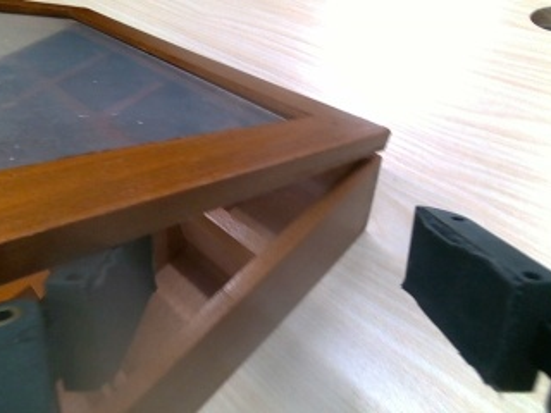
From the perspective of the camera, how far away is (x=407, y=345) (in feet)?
0.54

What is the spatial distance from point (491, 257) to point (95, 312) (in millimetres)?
75

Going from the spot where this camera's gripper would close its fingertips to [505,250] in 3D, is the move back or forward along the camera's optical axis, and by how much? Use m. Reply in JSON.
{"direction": "back", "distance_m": 0.034}

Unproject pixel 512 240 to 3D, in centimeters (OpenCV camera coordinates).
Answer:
(11.7, 1.7, 19.4)

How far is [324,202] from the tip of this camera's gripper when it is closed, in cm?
4.5

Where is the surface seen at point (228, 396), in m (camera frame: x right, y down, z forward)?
(-0.020, 0.079, 0.153)

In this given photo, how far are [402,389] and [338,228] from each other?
0.227 feet

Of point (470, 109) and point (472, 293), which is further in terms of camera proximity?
point (470, 109)

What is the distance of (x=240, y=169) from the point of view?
3.60 inches

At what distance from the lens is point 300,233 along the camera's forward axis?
5.57 inches

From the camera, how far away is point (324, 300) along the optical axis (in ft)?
0.58

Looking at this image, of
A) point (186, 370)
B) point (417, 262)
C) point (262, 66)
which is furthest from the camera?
point (262, 66)

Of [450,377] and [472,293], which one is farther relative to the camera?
[450,377]

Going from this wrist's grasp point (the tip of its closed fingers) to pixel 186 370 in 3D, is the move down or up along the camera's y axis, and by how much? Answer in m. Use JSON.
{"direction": "down", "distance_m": 0.045}

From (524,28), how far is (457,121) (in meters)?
0.14

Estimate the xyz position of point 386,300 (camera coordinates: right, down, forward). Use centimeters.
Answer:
(5.1, 4.3, 17.7)

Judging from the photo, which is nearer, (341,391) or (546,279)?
(546,279)

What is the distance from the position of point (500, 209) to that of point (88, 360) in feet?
0.69

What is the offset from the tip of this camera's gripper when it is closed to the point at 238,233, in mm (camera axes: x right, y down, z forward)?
(-14, 2, 30)

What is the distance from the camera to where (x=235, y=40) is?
0.35m

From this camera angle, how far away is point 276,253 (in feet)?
0.44

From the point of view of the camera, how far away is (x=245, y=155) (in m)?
0.10

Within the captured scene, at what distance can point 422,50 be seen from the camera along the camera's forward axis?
1.026 feet

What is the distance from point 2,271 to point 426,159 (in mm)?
225

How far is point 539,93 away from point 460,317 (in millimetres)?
252

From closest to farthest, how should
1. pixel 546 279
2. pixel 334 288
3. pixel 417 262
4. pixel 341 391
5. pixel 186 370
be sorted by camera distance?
pixel 546 279 → pixel 417 262 → pixel 186 370 → pixel 341 391 → pixel 334 288

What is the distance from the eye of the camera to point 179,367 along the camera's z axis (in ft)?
0.38
